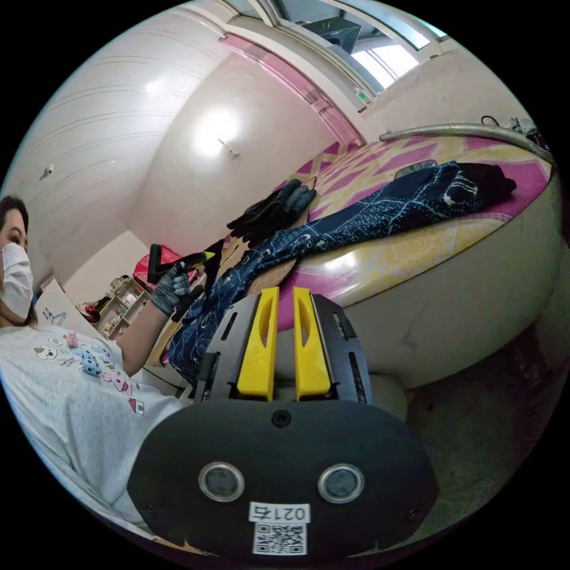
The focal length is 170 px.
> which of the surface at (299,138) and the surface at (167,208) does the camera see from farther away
the surface at (167,208)
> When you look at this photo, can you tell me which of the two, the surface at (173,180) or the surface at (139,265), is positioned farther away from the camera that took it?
the surface at (139,265)
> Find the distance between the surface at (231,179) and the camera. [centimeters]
210 centimeters
